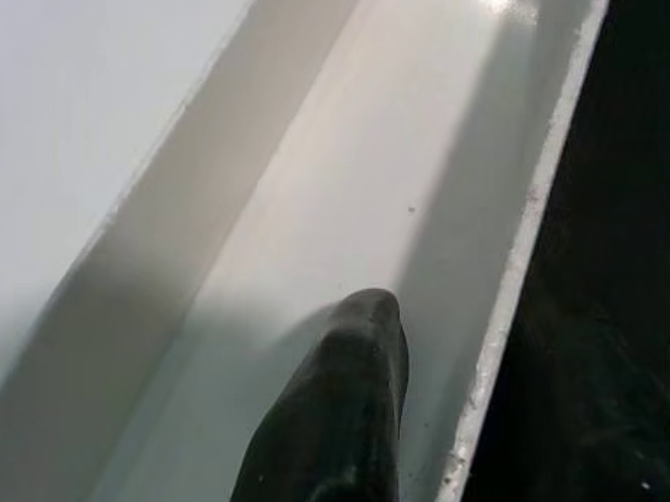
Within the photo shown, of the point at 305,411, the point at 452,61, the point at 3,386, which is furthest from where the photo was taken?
the point at 452,61

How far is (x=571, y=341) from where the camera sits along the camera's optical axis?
0.07m

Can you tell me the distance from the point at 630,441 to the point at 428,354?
0.05 meters

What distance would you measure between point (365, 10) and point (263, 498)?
0.13 meters

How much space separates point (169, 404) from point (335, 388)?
0.212ft

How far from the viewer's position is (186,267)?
12.6 centimetres

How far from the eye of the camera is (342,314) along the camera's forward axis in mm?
88

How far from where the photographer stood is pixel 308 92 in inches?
5.67

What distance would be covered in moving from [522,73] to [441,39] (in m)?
0.03

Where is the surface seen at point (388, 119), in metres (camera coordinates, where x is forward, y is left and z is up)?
(0.139, -0.013, 0.031)

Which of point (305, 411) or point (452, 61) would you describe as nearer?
point (305, 411)

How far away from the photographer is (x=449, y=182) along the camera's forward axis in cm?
12.7

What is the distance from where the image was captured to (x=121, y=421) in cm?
12.2

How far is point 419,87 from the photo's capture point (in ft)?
0.46

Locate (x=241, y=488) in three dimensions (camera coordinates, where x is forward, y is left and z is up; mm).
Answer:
(67, 10, -26)

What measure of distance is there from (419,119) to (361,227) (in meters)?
0.03

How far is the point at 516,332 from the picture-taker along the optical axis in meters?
0.08

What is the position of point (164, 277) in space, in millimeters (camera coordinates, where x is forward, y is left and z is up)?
(122, 33, -5)

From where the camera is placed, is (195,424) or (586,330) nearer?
(586,330)

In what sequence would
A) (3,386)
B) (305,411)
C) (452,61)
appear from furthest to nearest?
(452,61), (3,386), (305,411)

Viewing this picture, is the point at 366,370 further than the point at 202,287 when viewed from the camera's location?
No

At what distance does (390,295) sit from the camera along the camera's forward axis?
0.11 metres

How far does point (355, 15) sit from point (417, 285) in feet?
0.26
